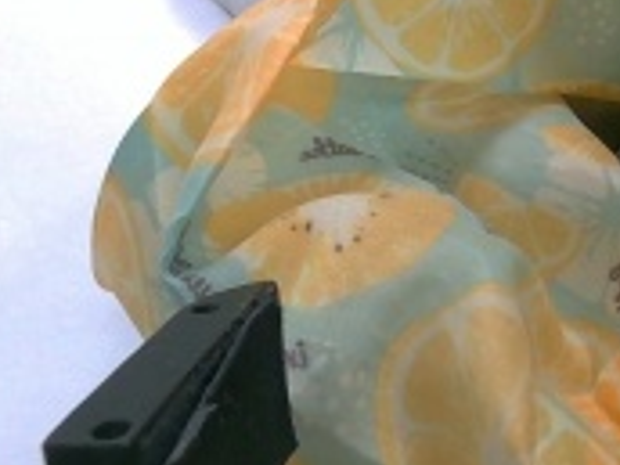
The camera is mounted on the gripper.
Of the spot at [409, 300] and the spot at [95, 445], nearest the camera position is the spot at [95, 445].
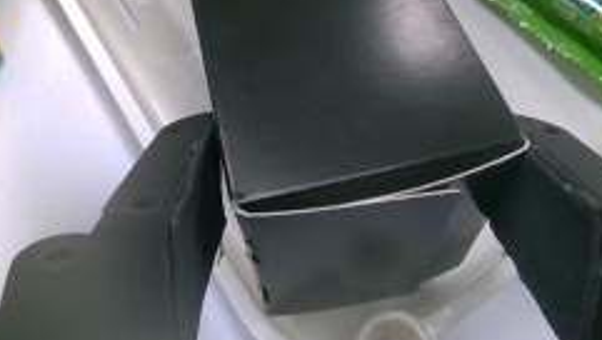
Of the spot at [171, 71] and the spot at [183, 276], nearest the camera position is the spot at [183, 276].
